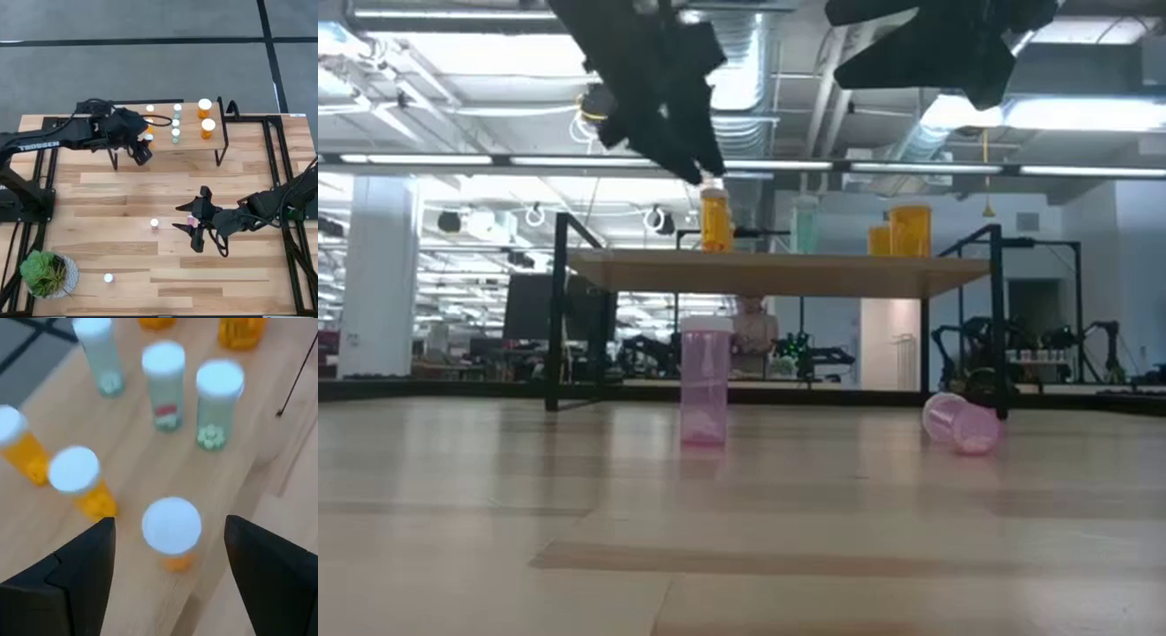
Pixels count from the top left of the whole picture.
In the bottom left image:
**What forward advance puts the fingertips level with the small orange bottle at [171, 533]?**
0.6 inches

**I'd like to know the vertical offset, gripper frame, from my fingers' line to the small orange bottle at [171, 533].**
down: 0.4 inches

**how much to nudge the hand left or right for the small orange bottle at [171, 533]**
right: 0.1 inches

